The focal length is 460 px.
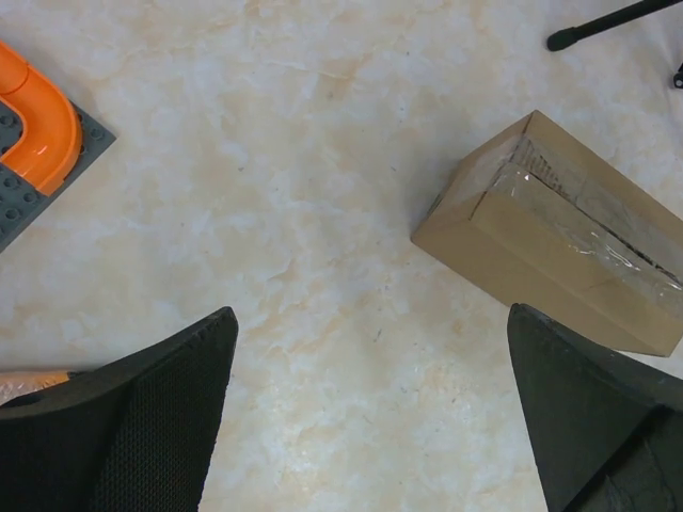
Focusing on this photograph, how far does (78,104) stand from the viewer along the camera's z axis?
1.196 feet

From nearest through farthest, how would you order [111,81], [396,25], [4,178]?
[4,178], [111,81], [396,25]

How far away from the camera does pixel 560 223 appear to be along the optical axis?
0.954ft

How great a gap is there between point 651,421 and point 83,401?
9.1 cm

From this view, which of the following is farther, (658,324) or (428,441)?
(428,441)

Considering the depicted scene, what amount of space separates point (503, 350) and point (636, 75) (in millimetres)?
334

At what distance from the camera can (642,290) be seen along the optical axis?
298 mm

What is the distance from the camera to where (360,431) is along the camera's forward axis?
38.0 centimetres

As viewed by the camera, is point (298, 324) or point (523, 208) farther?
point (298, 324)

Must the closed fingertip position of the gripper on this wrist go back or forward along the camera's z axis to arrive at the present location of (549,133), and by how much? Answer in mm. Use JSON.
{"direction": "forward", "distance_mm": 152}

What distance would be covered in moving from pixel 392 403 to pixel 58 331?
260 millimetres

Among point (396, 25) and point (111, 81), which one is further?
point (396, 25)

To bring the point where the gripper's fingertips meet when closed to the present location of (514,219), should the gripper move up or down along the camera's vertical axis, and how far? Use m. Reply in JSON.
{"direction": "up", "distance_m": 0.043}

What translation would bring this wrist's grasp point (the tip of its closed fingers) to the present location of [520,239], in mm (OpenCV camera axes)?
(105, -30, 142)

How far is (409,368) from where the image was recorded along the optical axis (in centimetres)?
39.2

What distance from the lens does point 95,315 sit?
1.155ft

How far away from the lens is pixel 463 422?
15.62 inches

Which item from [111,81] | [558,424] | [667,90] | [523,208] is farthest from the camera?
[667,90]

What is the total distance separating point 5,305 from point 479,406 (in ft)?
1.242

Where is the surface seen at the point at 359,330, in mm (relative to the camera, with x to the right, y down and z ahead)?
(16, 62, 387)

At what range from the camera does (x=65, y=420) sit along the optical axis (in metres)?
0.068

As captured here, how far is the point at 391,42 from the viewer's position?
419mm

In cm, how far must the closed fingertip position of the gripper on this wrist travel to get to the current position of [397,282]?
25.2

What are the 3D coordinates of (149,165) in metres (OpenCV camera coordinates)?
(-0.148, -0.070, 0.369)

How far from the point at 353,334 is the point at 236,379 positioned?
0.099 metres

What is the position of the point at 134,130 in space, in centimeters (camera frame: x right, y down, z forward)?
(-16.0, -9.8, 37.0)

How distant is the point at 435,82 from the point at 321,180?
14.6 cm
